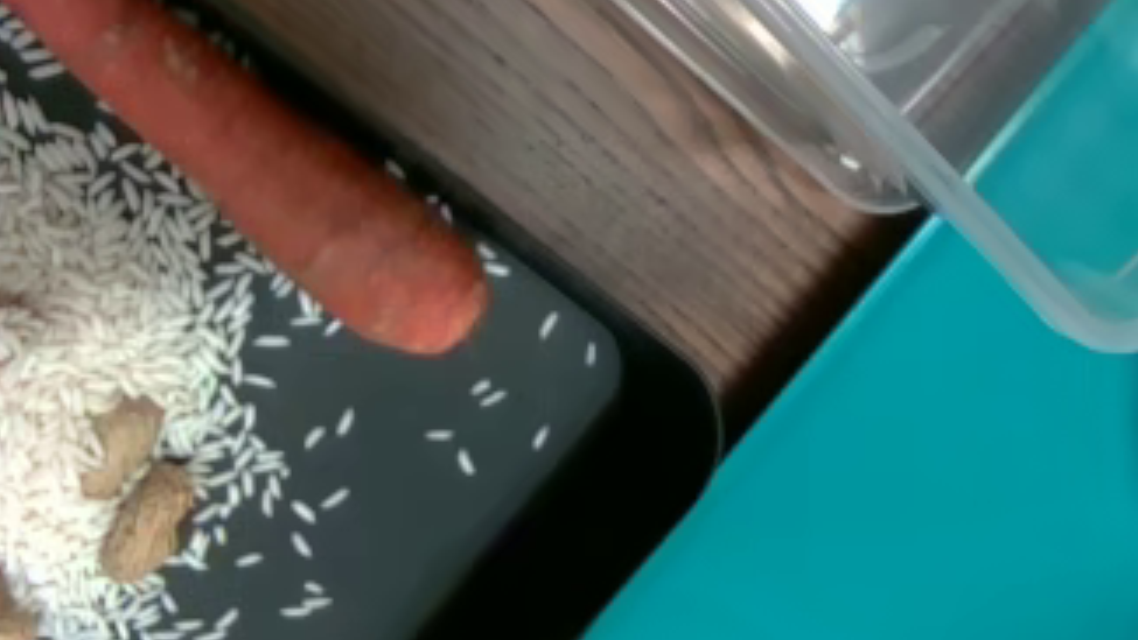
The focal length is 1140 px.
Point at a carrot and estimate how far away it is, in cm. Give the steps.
Location: (327, 215)
Edges: (130, 128), (206, 41)
Size in the image = sqrt((206 - 130)^2 + (128 - 41)^2) = 116 px
True size ≈ 2.1 cm
Depth = focal length * true size / size in the image = 1140 * 2.1 / 116 = 20.6 cm
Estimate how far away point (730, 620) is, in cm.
30.8
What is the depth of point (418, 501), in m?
0.26
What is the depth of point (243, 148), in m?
0.21
